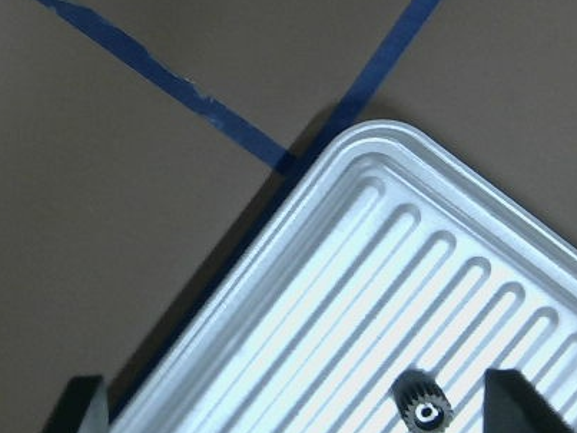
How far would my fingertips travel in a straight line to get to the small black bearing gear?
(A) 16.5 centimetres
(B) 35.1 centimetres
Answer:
A
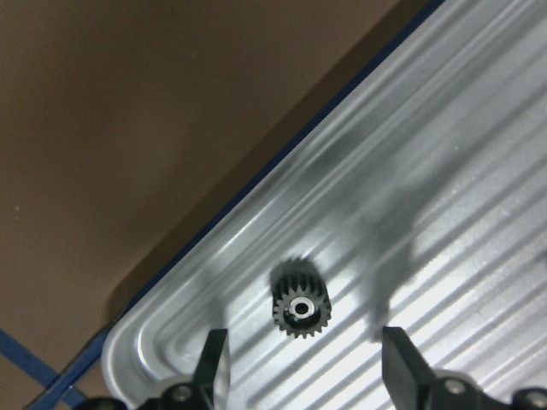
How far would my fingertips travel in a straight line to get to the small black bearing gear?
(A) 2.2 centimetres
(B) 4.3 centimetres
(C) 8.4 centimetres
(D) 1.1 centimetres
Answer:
A
